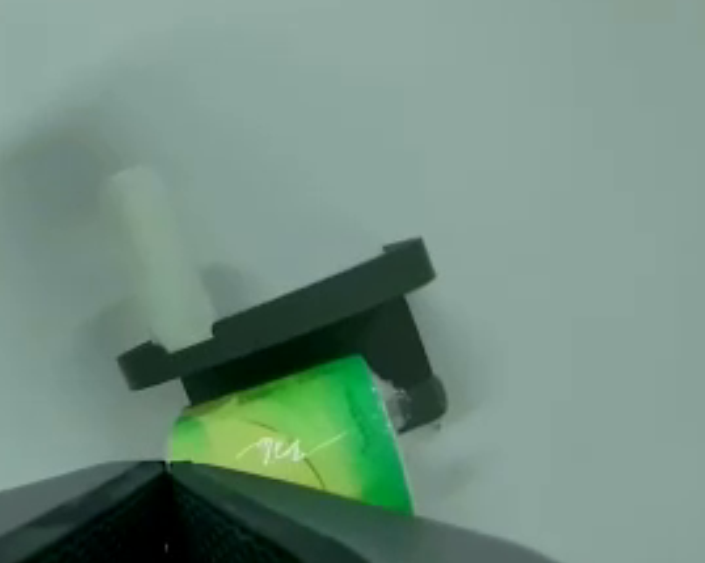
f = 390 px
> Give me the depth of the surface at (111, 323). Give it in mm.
The surface at (111, 323) lies at roughly 260 millimeters from the camera.
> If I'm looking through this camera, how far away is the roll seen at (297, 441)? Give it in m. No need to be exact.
In this image, the depth of the roll seen at (297, 441) is roughly 0.16 meters.
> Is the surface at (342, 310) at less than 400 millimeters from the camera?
yes
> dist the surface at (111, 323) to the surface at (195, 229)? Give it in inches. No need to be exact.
distance from the surface at (111, 323) to the surface at (195, 229) is roughly 4 inches
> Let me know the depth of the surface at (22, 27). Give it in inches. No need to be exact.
Relative to the camera, the surface at (22, 27) sits at a depth of 9 inches.
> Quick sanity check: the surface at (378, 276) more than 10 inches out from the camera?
no
